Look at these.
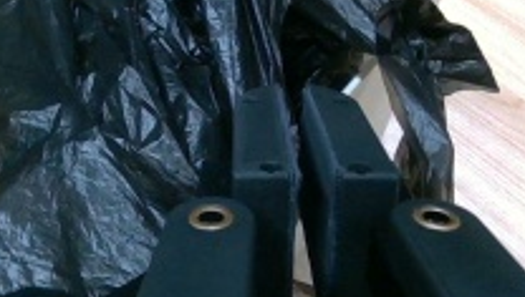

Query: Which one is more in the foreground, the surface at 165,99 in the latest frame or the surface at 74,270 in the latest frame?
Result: the surface at 74,270 in the latest frame
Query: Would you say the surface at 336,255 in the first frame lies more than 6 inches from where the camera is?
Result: nope
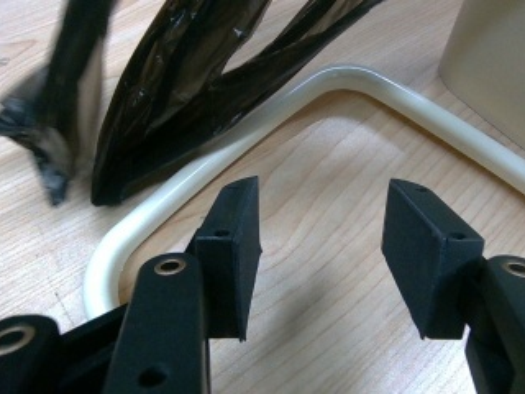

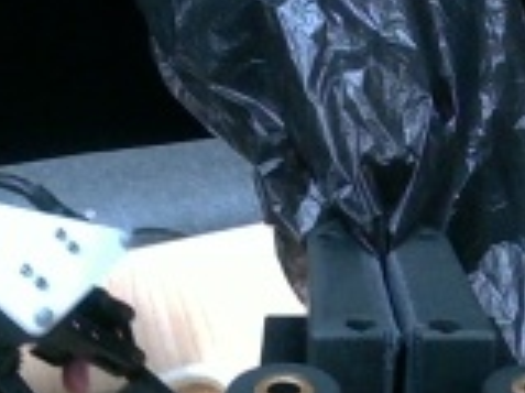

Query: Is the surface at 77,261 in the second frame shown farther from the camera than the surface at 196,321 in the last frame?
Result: nope
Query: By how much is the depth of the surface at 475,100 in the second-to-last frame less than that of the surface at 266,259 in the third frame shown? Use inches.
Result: 13.5 inches
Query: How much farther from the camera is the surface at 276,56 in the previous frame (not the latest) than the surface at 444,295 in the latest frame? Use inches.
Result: 2.4 inches
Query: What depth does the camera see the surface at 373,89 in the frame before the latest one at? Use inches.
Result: ~6.6 inches
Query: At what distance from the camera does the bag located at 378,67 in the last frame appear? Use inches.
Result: ~4.5 inches
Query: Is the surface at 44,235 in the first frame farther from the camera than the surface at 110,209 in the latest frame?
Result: nope
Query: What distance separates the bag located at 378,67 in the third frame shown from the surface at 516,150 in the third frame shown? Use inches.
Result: ~1.2 inches
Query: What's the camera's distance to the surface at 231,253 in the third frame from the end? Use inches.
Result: ~2.6 inches
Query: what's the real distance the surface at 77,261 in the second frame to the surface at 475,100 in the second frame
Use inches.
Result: ~7.7 inches
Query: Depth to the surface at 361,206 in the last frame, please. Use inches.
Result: ~4.0 inches
